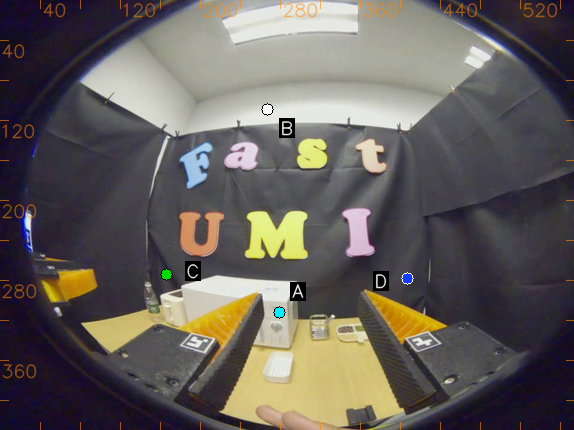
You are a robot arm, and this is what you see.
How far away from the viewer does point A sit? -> 57.0 cm.
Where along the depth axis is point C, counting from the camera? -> 98.6 cm.
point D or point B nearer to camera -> Point D.
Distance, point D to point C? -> 146.0 cm.
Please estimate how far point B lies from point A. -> 203.1 cm.
